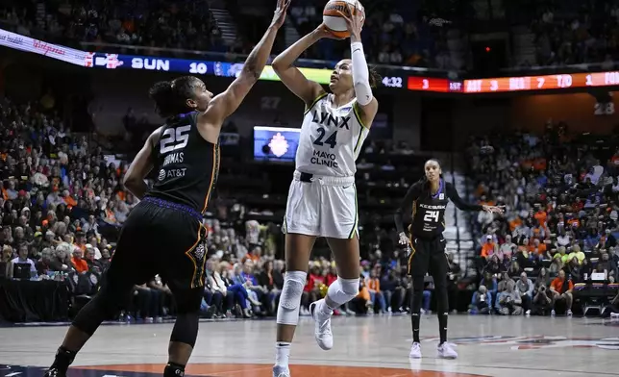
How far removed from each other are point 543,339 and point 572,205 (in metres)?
15.3

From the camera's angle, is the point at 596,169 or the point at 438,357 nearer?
the point at 438,357

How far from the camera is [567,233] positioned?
24141mm

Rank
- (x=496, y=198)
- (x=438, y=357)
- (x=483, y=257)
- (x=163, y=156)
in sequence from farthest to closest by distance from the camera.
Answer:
(x=496, y=198), (x=483, y=257), (x=438, y=357), (x=163, y=156)

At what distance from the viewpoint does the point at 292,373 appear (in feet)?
22.7

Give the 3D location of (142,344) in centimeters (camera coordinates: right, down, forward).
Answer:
(-195, 183, 1023)

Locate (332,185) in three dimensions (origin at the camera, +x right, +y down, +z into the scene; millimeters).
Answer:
(161, -24, 6242)

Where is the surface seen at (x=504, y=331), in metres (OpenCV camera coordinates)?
(3.02, 2.22, 13.58)

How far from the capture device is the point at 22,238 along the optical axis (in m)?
16.5

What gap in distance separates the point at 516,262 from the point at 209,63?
10941mm

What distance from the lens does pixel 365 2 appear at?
31922mm

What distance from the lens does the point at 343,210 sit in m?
6.23

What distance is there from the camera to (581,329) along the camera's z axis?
45.7 ft

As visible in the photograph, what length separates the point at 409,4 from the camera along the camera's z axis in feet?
108

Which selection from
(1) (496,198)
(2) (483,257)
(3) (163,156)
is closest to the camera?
(3) (163,156)

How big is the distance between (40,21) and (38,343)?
1656 centimetres

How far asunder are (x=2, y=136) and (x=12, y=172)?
152 cm

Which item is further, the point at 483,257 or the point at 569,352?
the point at 483,257

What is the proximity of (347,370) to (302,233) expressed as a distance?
161 cm

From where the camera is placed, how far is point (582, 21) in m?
30.7

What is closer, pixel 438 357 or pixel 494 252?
pixel 438 357

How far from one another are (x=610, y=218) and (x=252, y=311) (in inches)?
423

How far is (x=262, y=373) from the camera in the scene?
688 cm
